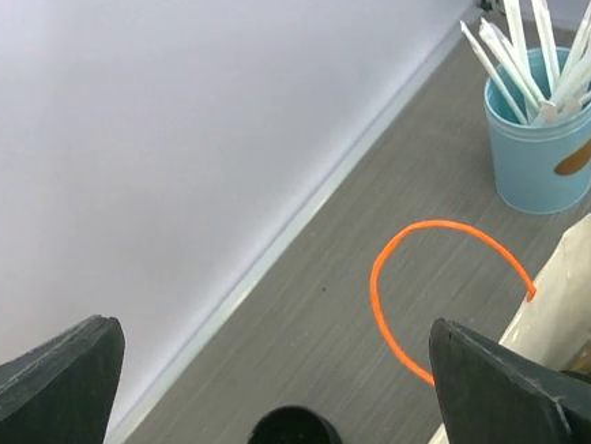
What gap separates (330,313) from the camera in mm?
670

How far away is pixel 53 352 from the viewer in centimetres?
10.8

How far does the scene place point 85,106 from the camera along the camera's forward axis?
20.36 inches

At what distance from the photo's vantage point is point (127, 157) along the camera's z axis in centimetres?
56.9

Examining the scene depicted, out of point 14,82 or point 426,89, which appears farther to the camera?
point 426,89

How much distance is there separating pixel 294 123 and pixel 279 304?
240 mm

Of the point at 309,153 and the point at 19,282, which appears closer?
the point at 19,282

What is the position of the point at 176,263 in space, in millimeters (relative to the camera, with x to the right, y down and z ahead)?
(-152, 53, 679)

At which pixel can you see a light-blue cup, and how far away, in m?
(538, 151), 0.541 m

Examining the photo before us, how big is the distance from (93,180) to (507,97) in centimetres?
44.3

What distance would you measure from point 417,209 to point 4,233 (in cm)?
48.0

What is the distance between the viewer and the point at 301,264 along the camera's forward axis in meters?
0.726

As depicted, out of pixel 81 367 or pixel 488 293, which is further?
pixel 488 293

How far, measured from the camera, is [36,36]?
46.3 cm

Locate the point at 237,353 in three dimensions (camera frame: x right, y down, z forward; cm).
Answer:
(-7.6, 17.3, 69.2)

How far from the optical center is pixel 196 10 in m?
0.555

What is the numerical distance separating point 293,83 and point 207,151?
0.472ft

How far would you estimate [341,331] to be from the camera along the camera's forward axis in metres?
0.652
